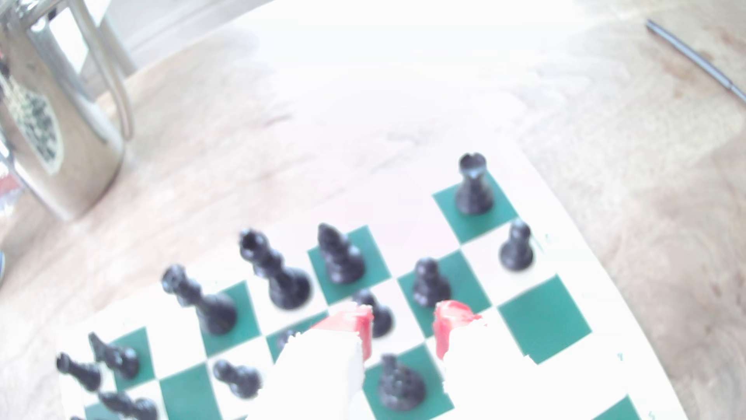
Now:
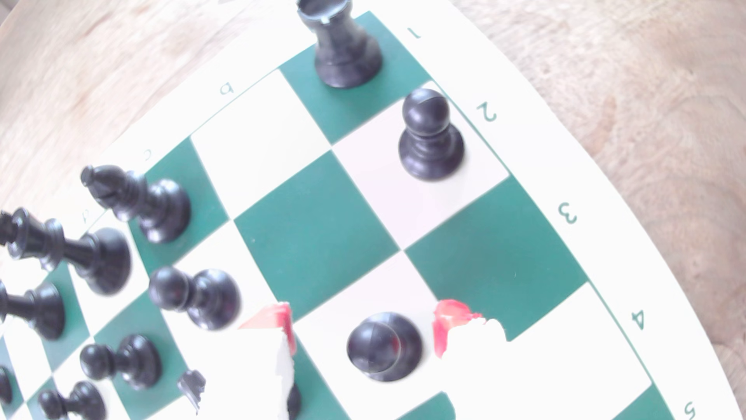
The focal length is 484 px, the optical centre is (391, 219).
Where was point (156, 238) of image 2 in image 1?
[337, 280]
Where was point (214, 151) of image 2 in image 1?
[385, 236]
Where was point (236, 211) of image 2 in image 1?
[398, 273]
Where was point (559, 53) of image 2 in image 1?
[593, 208]
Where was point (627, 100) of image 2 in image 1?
[628, 237]
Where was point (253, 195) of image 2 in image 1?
[410, 266]
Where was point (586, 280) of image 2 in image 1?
[591, 332]
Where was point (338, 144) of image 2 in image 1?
[464, 245]
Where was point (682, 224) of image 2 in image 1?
[652, 307]
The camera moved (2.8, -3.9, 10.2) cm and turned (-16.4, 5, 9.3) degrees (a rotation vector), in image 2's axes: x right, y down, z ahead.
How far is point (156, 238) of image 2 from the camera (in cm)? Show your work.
In image 1: (337, 280)
Lens distortion: too large to triangulate
Depth: about 13.9 cm
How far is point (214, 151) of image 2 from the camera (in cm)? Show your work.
In image 1: (385, 236)
Lens distortion: too large to triangulate
Depth: about 14.8 cm
